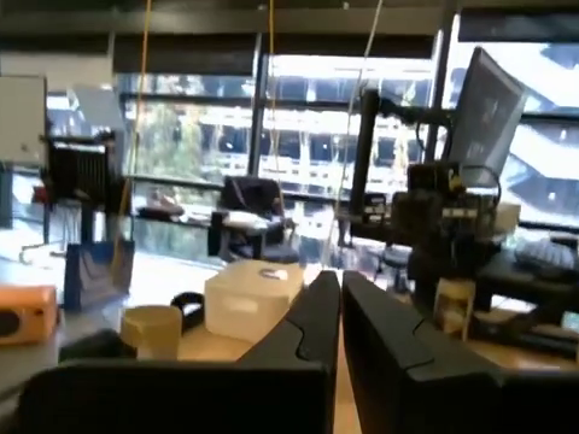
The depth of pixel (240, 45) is 145.3in.
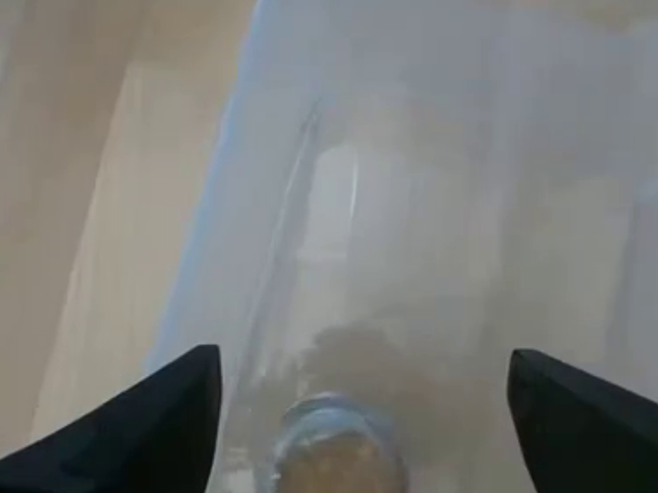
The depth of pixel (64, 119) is 8.5in.
